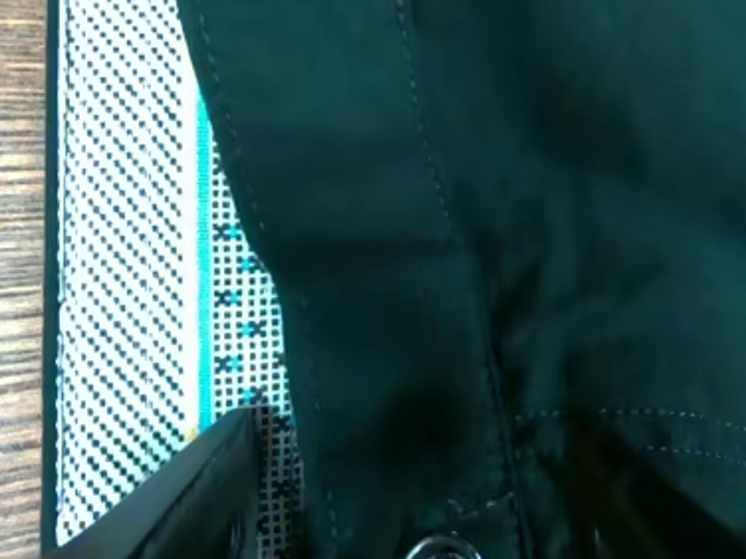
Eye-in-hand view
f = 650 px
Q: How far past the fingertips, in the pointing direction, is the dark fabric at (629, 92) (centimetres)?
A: 5.4
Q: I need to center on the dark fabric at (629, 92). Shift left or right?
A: right
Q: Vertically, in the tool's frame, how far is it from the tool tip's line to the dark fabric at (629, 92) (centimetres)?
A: up by 3.8
